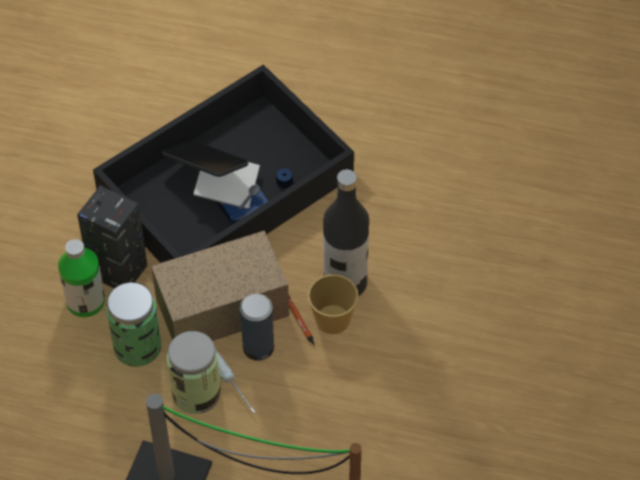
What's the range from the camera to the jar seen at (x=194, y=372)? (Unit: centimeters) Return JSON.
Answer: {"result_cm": 282}
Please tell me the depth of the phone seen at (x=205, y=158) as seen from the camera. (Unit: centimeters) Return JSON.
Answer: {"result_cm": 313}
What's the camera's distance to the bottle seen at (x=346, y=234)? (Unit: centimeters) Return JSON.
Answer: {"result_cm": 290}
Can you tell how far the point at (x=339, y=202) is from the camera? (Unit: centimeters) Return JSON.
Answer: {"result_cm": 287}
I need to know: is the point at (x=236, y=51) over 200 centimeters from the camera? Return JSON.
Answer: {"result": true}
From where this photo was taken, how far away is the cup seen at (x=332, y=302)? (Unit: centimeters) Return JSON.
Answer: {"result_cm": 304}
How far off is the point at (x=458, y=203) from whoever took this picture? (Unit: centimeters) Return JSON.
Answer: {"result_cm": 317}
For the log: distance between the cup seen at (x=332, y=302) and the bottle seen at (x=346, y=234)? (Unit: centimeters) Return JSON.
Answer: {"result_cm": 18}
